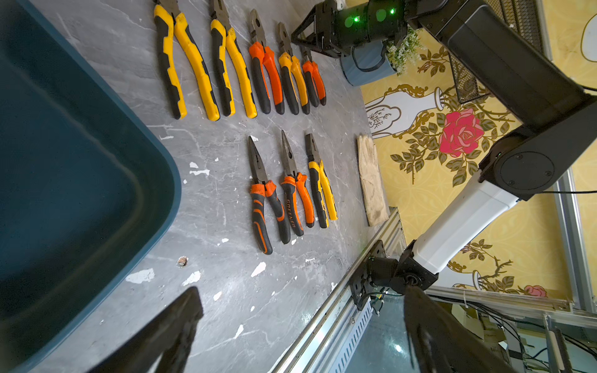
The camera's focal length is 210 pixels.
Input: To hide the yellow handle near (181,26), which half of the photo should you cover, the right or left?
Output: Left.
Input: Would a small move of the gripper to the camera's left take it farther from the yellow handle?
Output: No.
